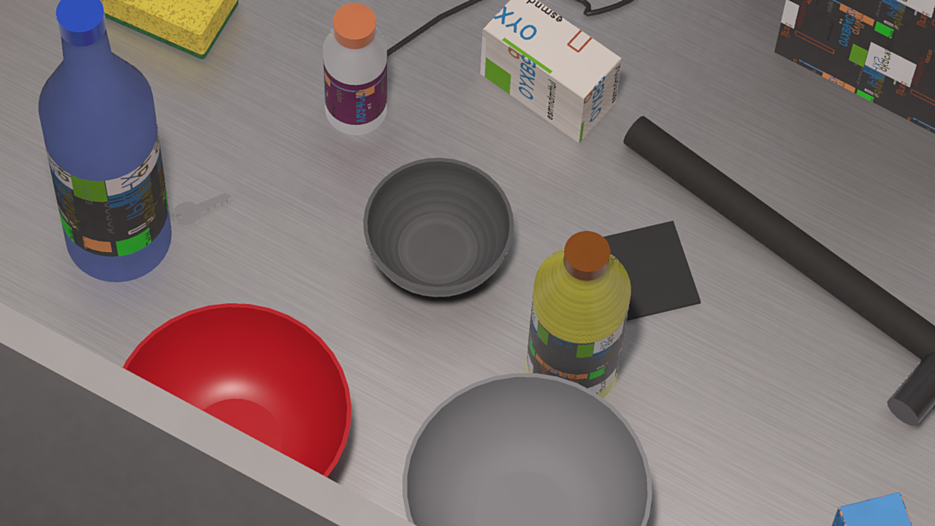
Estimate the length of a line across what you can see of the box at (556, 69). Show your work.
Physical size ≈ 11.1 cm
Edges: (489, 22), (610, 107)
Apparent size = √((610 − 489)² + (107 − 22)²) = 148 px
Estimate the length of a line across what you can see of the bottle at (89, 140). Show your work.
Physical size ≈ 7.4 cm
Edges: (46, 147), (157, 131)
Apparent size = √((157 − 46)² + (147 − 131)²) = 112 px
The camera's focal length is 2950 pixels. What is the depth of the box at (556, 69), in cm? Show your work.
Distance from the camera = focal length × physical size / apparent size = 2950 × 11.1 / 148 = 221.2 cm
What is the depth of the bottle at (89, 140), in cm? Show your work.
Distance from the camera = focal length × physical size / apparent size = 2950 × 7.4 / 112 = 194.9 cm
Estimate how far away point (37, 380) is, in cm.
160.3
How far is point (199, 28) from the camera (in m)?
2.152
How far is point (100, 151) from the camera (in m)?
1.932
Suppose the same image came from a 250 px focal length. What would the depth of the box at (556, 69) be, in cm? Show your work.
Distance from the camera = focal length × physical size / apparent size = 250 × 11.1 / 148 = 18.8 cm
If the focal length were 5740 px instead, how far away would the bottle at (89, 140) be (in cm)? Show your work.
Distance from the camera = focal length × physical size / apparent size = 5740 × 7.4 / 112 = 379.2 cm
